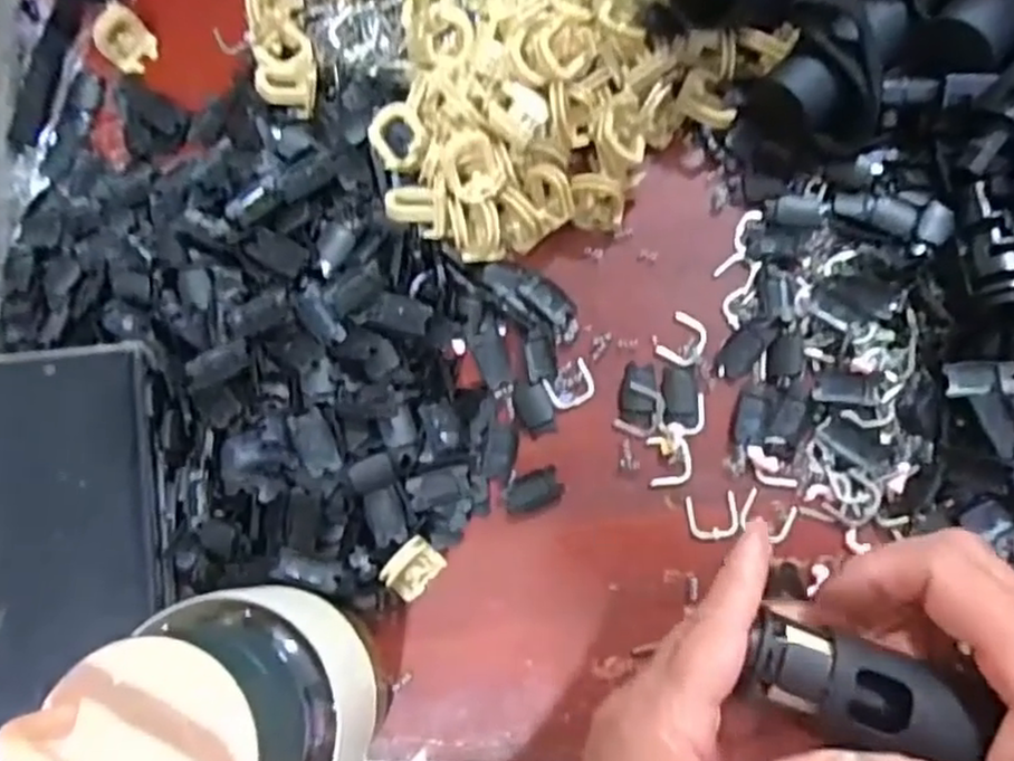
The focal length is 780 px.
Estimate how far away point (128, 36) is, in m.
0.345
